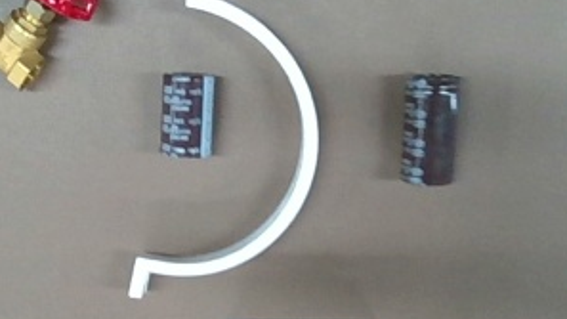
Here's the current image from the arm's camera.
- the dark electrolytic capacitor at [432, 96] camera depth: 16.3 inches
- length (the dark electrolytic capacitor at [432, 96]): 2.4 inches
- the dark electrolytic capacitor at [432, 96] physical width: 1.1 inches
